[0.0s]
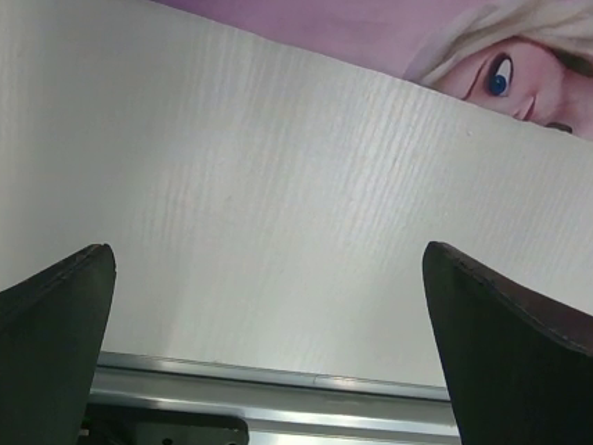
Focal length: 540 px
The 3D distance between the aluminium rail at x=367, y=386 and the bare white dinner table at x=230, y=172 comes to 17.1 cm.
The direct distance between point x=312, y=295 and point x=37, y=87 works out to 18.1 cm.
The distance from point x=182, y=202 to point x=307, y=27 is 10.6 cm.
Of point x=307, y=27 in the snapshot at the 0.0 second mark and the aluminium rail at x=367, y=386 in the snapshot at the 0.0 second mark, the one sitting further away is the aluminium rail at x=367, y=386 in the snapshot at the 0.0 second mark.
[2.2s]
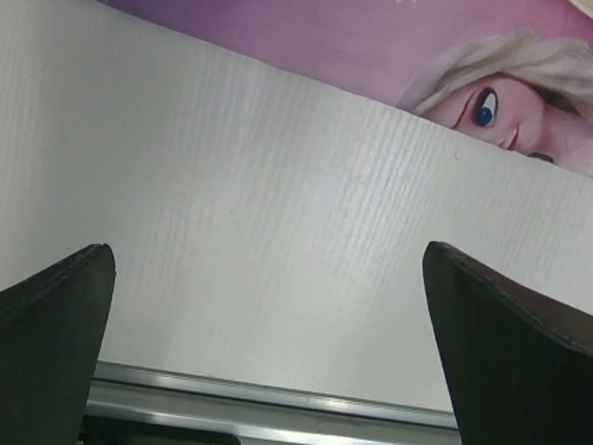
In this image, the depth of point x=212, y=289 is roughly 30.9 cm.
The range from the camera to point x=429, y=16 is 27.4 cm.
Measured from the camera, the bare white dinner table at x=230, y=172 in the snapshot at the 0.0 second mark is 27.1 cm away.
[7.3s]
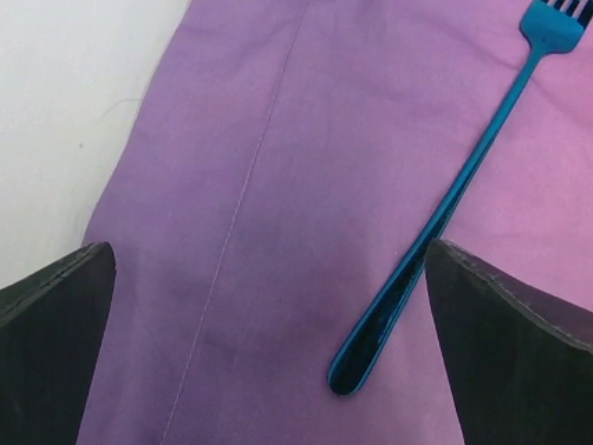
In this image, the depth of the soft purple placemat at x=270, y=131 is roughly 20.6 cm.
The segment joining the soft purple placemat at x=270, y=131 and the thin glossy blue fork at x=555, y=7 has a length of 13.0 cm.
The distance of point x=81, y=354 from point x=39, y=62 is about 14.8 cm.
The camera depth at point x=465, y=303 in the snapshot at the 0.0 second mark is 12.1 cm.
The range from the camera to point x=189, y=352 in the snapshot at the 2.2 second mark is 32.2 cm.
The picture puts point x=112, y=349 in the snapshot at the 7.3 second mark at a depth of 17.6 cm.
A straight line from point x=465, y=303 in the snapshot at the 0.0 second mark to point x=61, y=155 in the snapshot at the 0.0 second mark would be 20.5 cm long.
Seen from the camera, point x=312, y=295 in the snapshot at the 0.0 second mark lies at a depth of 31.3 cm.
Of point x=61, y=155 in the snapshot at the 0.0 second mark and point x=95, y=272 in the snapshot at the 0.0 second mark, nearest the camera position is point x=95, y=272 in the snapshot at the 0.0 second mark.
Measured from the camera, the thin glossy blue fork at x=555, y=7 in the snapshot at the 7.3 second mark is 22.4 cm away.
